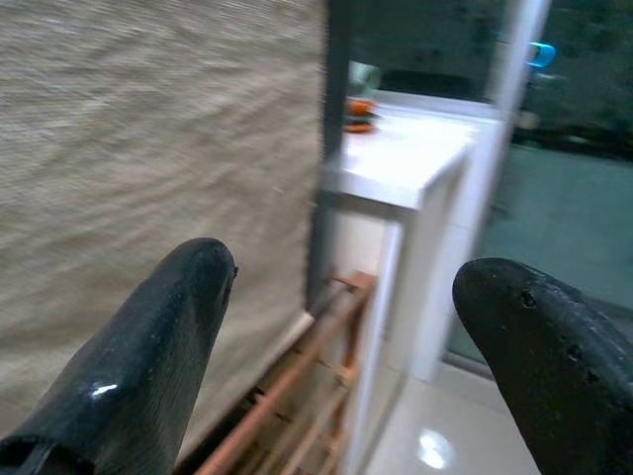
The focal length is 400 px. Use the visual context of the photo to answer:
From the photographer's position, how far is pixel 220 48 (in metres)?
0.239

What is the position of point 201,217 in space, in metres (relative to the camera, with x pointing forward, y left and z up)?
(0.259, 0.070, 0.009)

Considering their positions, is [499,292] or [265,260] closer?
[499,292]

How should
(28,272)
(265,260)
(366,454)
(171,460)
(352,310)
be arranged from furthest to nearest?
(366,454), (352,310), (265,260), (28,272), (171,460)

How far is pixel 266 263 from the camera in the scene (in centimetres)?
34.5

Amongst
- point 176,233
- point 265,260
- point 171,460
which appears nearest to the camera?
point 171,460

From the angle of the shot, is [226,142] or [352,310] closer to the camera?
[226,142]

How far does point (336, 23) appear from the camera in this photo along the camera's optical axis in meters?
0.355

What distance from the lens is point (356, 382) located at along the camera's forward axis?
0.684m

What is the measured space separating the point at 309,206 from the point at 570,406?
335mm

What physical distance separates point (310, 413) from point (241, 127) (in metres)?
0.465

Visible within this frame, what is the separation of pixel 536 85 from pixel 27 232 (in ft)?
3.360

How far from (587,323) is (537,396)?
1.8 cm

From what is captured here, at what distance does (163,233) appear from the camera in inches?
9.23

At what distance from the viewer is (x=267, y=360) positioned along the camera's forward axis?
38.4cm

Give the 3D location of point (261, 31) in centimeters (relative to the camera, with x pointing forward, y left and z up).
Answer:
(26.9, 3.3, 13.4)

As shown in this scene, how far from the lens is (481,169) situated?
0.911m

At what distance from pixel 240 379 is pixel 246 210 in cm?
15.2

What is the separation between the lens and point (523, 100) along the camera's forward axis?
0.912 meters

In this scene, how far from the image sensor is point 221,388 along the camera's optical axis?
325 mm

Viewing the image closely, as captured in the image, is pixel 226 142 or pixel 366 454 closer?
pixel 226 142

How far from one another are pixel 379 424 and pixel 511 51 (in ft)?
2.832

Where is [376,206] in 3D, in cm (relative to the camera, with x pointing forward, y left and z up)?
(58.6, -9.5, 3.7)
